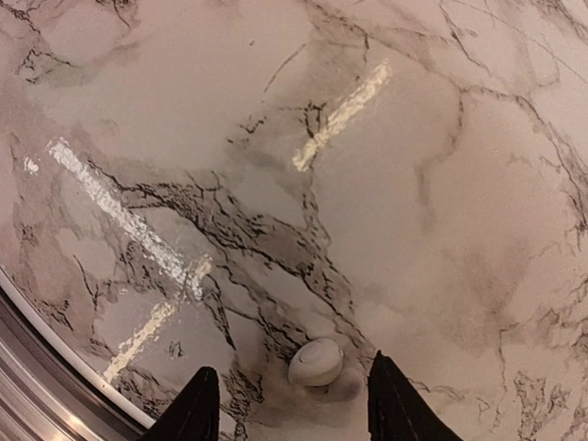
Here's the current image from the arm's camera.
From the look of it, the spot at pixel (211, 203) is 10.2 centimetres from the camera.
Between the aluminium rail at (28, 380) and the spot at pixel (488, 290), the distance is 20.5 centimetres.
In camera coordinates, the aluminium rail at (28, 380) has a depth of 10.2 centimetres.
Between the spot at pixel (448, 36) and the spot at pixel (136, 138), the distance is 12.1 centimetres.
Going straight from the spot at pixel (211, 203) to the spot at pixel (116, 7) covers 8.7 centimetres.
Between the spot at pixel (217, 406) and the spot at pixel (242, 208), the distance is 6.3 centimetres.
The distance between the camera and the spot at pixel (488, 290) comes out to 11.2 centimetres.
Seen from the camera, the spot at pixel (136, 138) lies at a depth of 9.9 centimetres.
